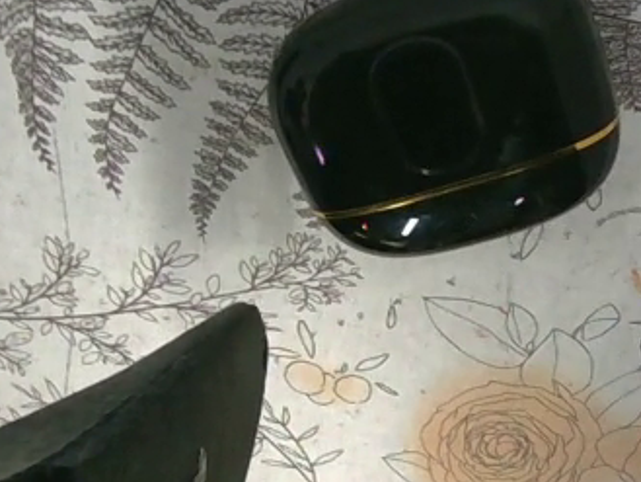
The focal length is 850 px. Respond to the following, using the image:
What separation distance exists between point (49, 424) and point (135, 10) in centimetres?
7.9

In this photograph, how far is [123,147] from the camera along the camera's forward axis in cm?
16.4

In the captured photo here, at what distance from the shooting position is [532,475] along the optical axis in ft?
0.63

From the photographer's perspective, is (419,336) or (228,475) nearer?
(228,475)

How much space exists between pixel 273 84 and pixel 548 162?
45 mm

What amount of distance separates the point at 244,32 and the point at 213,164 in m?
0.03

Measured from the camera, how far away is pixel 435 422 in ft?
0.61

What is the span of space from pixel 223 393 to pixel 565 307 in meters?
0.07

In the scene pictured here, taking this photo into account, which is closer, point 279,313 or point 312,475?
point 279,313

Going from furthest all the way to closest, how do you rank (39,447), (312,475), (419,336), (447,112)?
(312,475), (419,336), (447,112), (39,447)

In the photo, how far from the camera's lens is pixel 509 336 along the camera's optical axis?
17.2 cm

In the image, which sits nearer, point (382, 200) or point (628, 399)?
point (382, 200)

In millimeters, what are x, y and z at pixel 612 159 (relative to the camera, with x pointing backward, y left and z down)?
(-133, -48, -13)

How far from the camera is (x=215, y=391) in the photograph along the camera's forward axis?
4.87 inches

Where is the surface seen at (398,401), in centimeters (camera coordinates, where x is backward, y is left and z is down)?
(-18.6, -1.8, 3.5)

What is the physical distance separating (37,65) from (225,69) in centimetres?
3.4

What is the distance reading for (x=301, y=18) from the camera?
5.66 inches

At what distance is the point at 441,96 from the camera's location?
126 mm

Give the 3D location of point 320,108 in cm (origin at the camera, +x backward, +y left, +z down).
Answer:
(-13.1, 0.0, -2.1)

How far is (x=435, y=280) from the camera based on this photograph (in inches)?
6.59

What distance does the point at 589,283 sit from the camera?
6.36 inches

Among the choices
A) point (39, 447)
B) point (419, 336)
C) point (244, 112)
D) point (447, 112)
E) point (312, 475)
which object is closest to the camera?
point (39, 447)
